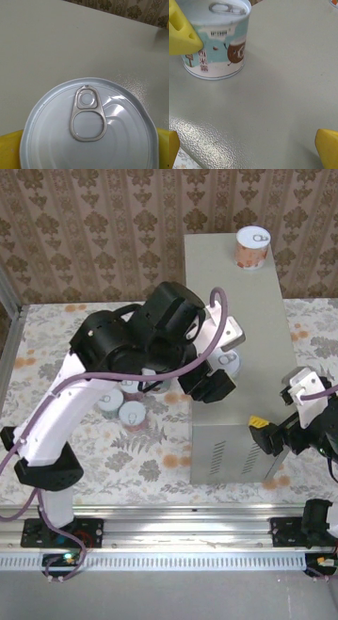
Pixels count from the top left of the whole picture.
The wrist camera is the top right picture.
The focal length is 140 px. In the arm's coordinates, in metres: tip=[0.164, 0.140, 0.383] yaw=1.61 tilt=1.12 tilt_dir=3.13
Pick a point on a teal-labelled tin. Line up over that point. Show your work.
Teal-labelled tin: pixel (216, 38)
Spot straight below the gripper: (244, 145)
Error right in the image ≈ -0.026 m
Error up in the image ≈ 0.068 m
Image right, in the arm's axes = (cos(yaw), sin(yaw)) = (cos(1.61), sin(1.61)) = (-0.039, 0.999)
Image up, in the arm's axes = (-sin(yaw), cos(yaw)) = (-0.999, -0.039)
Move = error right × image right + error up × image up = -0.026 × (-0.039, 0.999) + 0.068 × (-0.999, -0.039) = (-0.067, -0.029) m
Goal = tip + move = (0.164, 0.140) + (-0.067, -0.029) = (0.097, 0.111) m
Distance to move = √((-0.067)² + (-0.029)²) = 0.073 m
Lined up already (within 0.02 m)? 0.073 ≥ 0.02, so no
